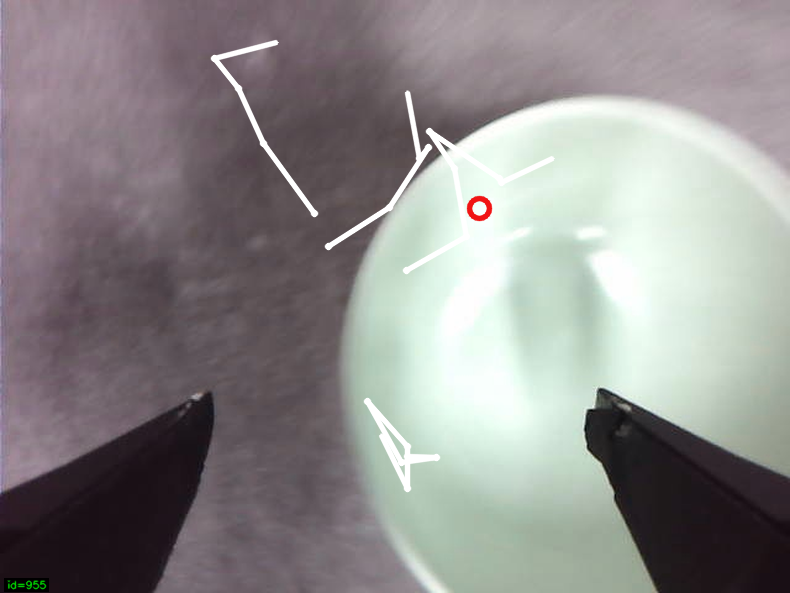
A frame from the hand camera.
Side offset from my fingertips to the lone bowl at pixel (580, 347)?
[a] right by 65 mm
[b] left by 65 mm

a

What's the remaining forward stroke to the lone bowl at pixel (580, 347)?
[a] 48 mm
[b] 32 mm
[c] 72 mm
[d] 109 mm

c

